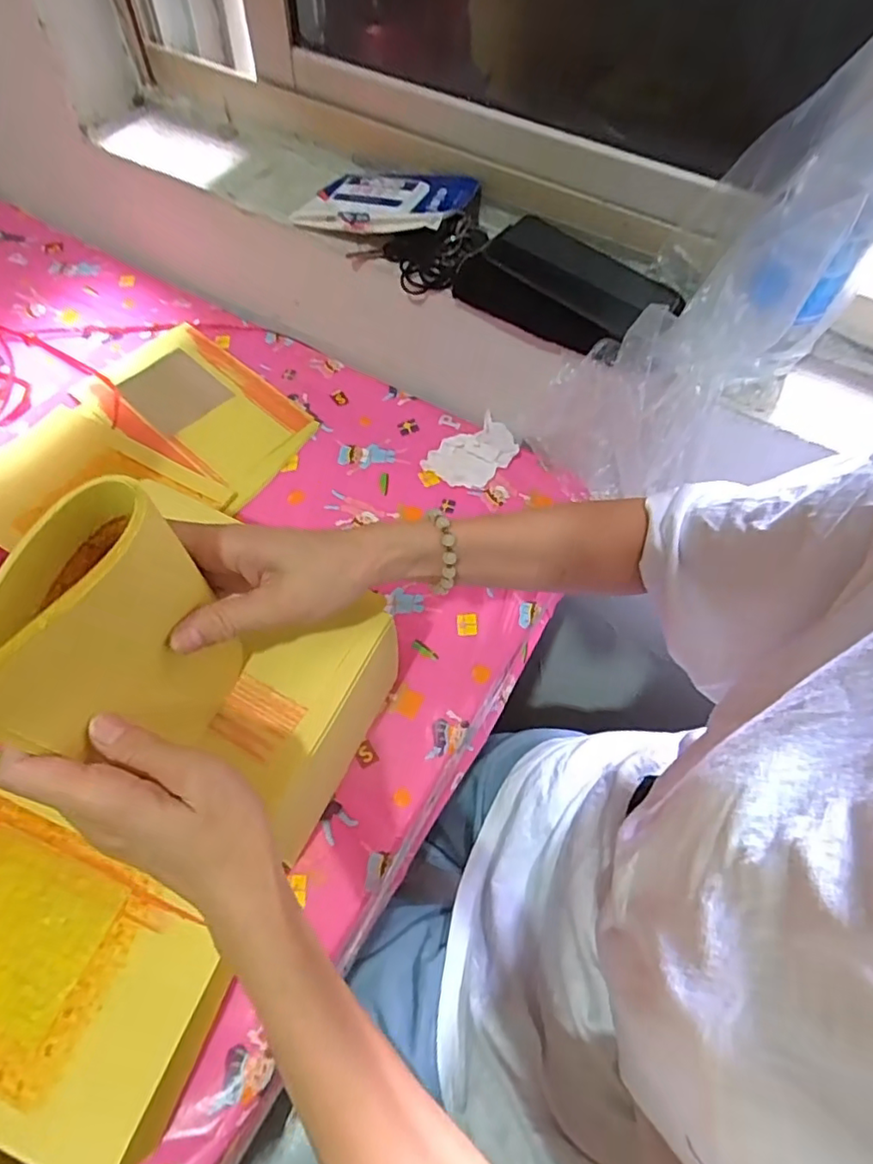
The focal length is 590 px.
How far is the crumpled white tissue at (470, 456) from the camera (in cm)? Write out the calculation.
Endpoints: (443, 482), (504, 425)
Physical size ≈ 8.9 cm
Apparent size = √((504 − 443)² + (482 − 425)²) = 83 px
Distance = focal length × physical size ÷ apparent size = 590 × 8.9 ÷ 83 = 63.3 cm
